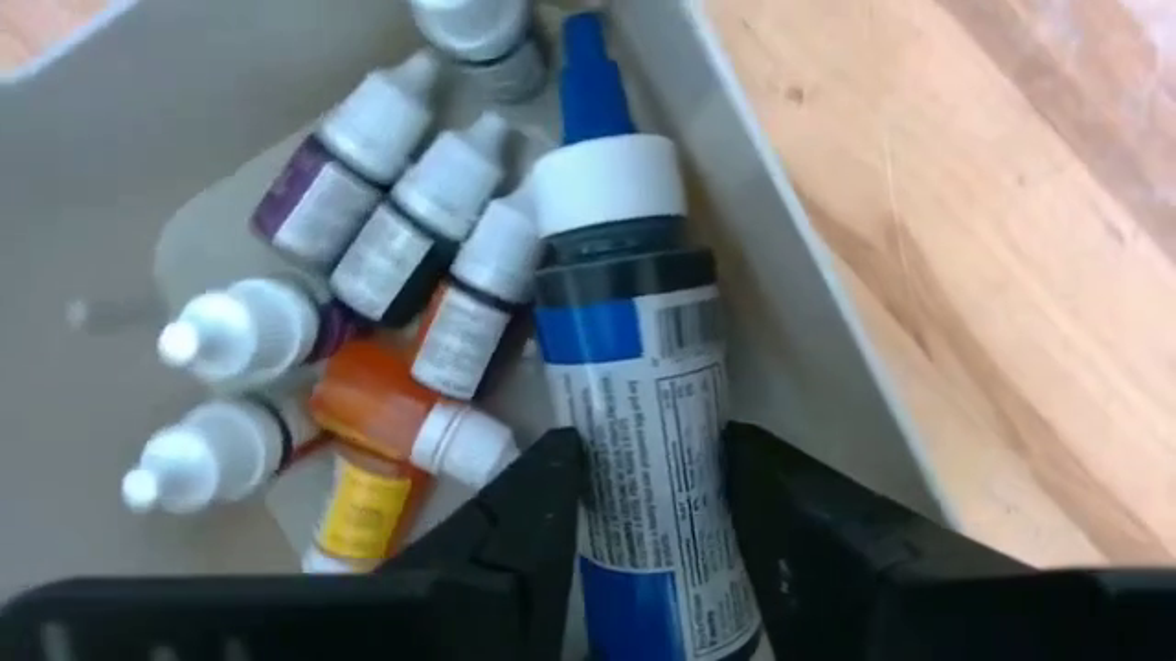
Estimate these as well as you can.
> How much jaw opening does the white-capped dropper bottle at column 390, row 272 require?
1.6 centimeters
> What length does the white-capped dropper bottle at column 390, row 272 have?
4.9 centimeters
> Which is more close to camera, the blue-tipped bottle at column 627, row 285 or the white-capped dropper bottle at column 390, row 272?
the blue-tipped bottle
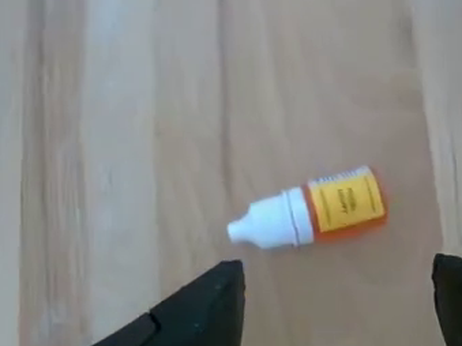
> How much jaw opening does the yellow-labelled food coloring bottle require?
1.7 centimeters
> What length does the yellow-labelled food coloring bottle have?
5.0 centimeters
